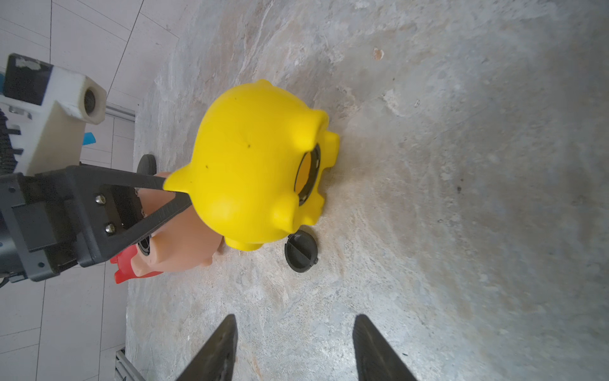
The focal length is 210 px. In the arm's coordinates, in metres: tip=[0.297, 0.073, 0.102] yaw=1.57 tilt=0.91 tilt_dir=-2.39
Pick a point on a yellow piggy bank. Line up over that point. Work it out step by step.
Yellow piggy bank: at (265, 144)
Spot straight below the gripper: (374, 287)
Error right in the image ≈ -0.023 m
Error up in the image ≈ 0.084 m
Image right, in the arm's axes = (cos(yaw), sin(yaw)) = (cos(1.57), sin(1.57)) = (0.001, 1.000)
Image up, in the arm's axes = (-sin(yaw), cos(yaw)) = (-1.000, 0.001)
Move = error right * image right + error up * image up = -0.023 * (0.001, 1.000) + 0.084 * (-1.000, 0.001) = (-0.084, -0.023) m
New position = tip + move = (0.297, 0.073) + (-0.084, -0.023) = (0.213, 0.050) m
Length of the move = sqrt((-0.084)^2 + (-0.023)^2) = 0.087 m
Lined up before moving (within 0.02 m)? 0.087 >= 0.02, so no
